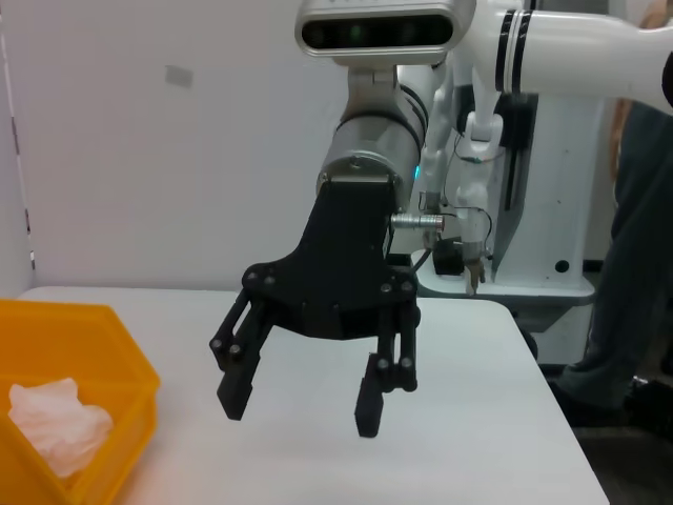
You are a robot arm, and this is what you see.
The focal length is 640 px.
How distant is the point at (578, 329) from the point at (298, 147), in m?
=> The distance is about 1.658m.
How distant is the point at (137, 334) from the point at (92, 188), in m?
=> The distance is about 0.206m.
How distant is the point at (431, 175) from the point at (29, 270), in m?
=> The distance is about 1.844m.
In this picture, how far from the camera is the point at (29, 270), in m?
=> 0.821m.
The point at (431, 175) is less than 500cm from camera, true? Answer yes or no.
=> Yes.
